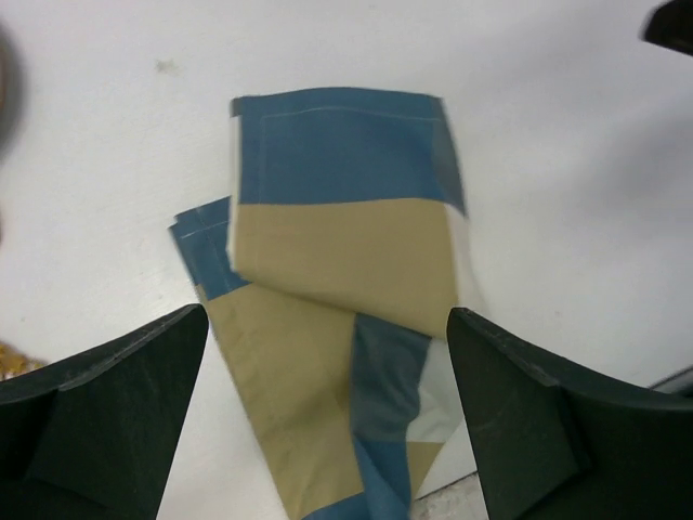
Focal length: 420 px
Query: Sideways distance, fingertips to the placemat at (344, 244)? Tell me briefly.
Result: Around 0.7cm right.
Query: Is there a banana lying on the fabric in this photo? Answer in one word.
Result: No
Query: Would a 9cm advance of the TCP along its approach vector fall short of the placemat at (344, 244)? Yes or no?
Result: Yes.
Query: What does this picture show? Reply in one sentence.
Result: A folded cloth with blue, tan and white sections lies on a white surface between two black gripper fingers.
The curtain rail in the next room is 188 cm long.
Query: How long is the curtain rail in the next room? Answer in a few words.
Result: 188 cm
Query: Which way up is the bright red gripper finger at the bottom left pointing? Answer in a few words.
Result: It's black, not red, and points upward.
